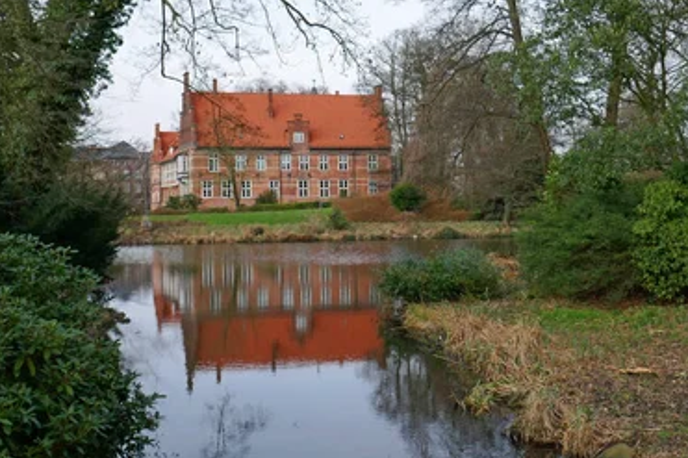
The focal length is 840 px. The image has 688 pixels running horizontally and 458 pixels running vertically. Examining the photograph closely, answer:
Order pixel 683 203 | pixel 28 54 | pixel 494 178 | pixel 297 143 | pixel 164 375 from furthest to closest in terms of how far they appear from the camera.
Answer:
pixel 297 143 → pixel 494 178 → pixel 683 203 → pixel 164 375 → pixel 28 54

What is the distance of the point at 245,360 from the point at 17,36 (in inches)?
218

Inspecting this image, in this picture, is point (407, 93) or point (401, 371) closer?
point (401, 371)

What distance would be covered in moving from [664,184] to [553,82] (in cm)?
282

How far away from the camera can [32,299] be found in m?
5.17

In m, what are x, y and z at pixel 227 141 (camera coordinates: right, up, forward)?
(-1.83, 1.37, 13.10)

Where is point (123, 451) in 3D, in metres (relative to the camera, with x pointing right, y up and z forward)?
(-1.30, -1.31, 4.96)

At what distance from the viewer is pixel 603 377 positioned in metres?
8.57

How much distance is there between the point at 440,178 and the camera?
40813 millimetres

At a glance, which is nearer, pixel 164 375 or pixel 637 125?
pixel 164 375

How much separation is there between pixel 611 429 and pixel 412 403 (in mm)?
2484

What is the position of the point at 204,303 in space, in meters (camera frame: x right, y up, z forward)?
(-2.83, -1.51, 17.11)

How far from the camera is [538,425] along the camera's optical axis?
7.29m

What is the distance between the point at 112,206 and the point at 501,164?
913 inches

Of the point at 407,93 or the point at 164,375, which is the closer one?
the point at 164,375

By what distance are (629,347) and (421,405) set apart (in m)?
2.72

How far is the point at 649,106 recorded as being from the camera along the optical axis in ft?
49.4

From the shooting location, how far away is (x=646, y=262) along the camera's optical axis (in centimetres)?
1279

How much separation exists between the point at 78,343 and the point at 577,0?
1186 centimetres

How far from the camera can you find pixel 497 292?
1508 cm

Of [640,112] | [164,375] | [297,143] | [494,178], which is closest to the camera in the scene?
[164,375]

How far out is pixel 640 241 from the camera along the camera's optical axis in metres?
12.9

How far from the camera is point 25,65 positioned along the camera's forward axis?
302 inches
